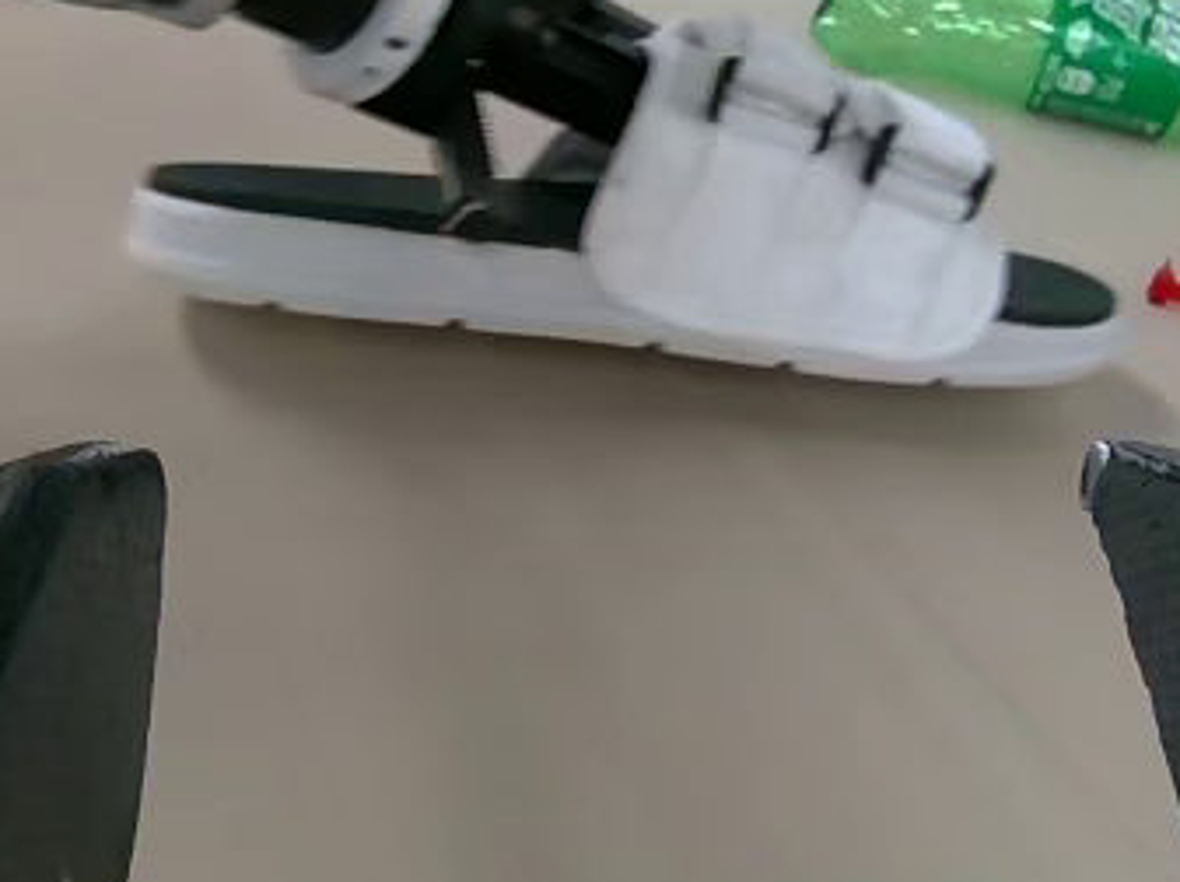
gripper opening for the labelled strap at 786,204 - 6 centimetres
sensor-to-black footbed distance - 32 centimetres
sensor-to-labelled strap at 786,204 distance - 31 centimetres
Euclidean distance the black footbed at 537,215 to the labelled strap at 786,204 - 6 centimetres
